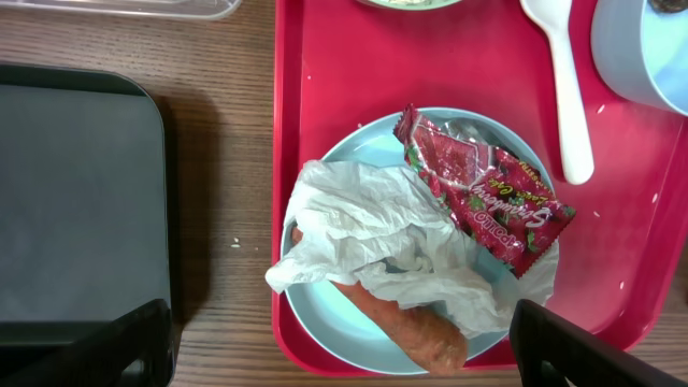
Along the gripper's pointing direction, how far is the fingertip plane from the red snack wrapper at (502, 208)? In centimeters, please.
12.6 cm
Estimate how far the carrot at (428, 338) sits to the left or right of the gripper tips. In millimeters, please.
right 54 mm
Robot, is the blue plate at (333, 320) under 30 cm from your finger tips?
yes
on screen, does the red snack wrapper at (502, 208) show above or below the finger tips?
above
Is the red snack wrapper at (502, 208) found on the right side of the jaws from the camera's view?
yes
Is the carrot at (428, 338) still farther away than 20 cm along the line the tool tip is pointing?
no
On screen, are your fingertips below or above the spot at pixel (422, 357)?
above
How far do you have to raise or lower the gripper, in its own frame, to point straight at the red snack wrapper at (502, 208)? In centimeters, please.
down 3.4 cm
